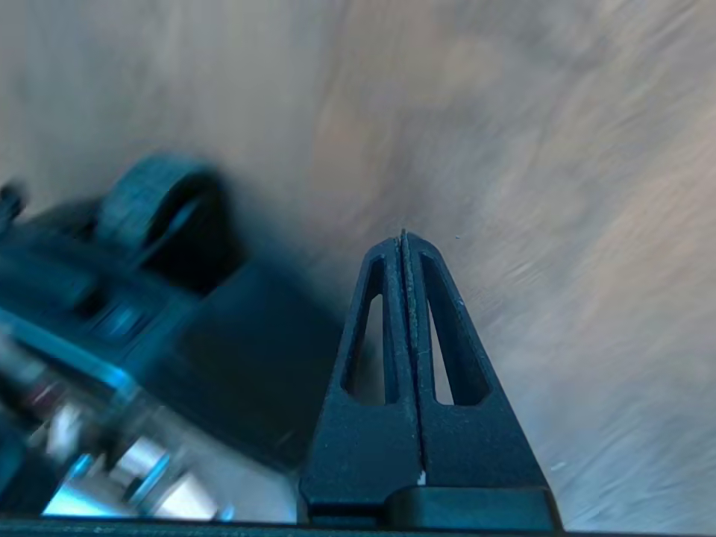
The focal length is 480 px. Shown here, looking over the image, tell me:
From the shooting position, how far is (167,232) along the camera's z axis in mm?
428

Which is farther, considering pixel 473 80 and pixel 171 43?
pixel 171 43

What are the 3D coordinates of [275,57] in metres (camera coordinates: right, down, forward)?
(-0.067, -0.172, 0.390)

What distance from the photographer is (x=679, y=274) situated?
35.6cm

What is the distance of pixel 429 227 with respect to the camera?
427 millimetres

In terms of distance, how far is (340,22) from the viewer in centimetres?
35.0

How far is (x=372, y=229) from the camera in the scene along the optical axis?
1.497 ft

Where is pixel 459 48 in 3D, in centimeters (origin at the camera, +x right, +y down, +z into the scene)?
(6.9, -14.9, 32.5)

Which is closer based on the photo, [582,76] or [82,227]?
[582,76]

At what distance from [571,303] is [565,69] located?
0.648ft

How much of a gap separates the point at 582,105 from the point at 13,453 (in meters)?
0.415

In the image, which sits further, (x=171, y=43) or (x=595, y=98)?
(x=171, y=43)

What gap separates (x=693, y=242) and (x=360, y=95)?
0.879 feet

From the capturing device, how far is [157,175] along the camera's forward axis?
1.394ft

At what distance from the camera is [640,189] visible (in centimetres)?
33.0

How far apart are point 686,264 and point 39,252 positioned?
484 millimetres

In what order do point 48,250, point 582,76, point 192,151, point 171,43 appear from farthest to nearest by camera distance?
1. point 192,151
2. point 171,43
3. point 48,250
4. point 582,76

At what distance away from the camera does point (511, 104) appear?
0.333 meters

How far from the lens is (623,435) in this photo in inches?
19.28

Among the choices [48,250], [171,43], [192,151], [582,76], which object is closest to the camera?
[582,76]

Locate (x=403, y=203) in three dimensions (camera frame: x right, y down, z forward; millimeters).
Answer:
(40, -58, 423)

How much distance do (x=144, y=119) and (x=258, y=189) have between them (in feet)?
0.467

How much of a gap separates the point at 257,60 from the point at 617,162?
0.289 meters
